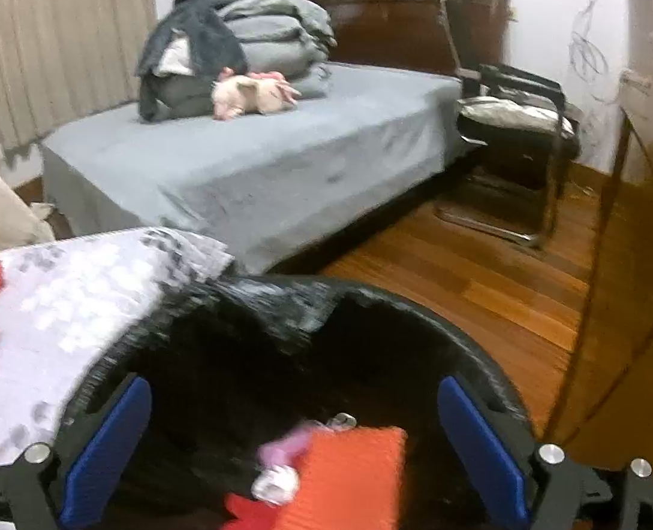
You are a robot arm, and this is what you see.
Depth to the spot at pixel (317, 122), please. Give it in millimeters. approx. 1062 mm
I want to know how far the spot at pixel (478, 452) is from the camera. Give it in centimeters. approx. 8.3 cm
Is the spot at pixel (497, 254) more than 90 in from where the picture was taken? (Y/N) N
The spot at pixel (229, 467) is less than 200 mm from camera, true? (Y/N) N
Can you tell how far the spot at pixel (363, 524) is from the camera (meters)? approx. 0.235 m
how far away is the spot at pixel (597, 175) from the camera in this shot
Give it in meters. approx. 1.668 m
